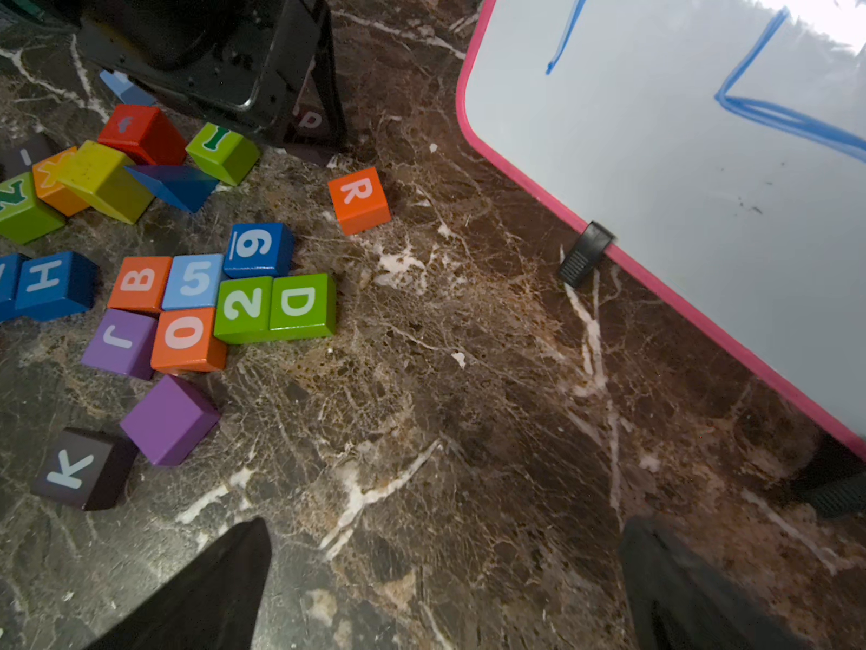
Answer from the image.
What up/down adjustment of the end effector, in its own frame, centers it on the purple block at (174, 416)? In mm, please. down 24 mm
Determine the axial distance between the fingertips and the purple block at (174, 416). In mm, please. 77 mm
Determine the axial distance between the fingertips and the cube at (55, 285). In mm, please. 129 mm
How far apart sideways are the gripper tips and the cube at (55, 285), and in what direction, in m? left 0.216 m
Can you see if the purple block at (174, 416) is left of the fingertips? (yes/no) yes
